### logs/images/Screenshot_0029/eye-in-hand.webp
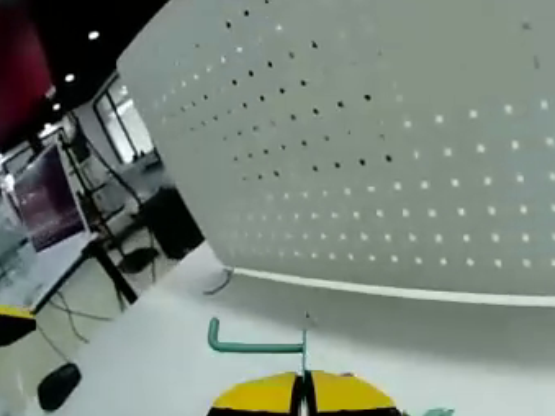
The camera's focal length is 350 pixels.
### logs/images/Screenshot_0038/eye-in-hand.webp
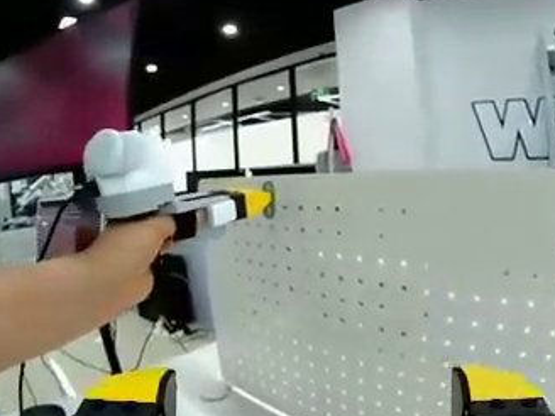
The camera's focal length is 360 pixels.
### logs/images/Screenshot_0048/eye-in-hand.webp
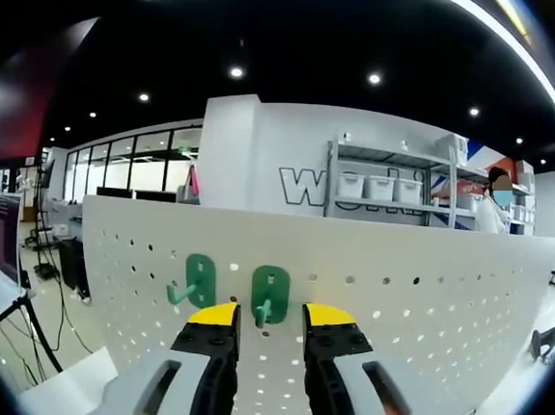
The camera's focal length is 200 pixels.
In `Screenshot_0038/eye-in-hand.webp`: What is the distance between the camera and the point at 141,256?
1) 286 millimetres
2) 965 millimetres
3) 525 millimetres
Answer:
1
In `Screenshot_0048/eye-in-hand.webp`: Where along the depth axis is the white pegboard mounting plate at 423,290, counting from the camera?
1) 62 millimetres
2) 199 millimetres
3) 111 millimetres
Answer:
3
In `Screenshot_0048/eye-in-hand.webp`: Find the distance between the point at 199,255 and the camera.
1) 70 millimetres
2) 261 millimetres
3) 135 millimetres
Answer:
3
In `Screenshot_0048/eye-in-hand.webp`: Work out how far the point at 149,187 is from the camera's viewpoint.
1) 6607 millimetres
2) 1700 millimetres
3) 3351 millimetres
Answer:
3
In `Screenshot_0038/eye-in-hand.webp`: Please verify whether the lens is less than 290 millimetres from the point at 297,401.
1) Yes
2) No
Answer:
2
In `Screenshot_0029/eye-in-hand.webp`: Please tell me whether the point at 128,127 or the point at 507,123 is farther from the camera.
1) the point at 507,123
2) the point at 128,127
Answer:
2
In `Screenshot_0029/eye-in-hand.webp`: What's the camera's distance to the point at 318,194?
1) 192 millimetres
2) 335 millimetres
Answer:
2
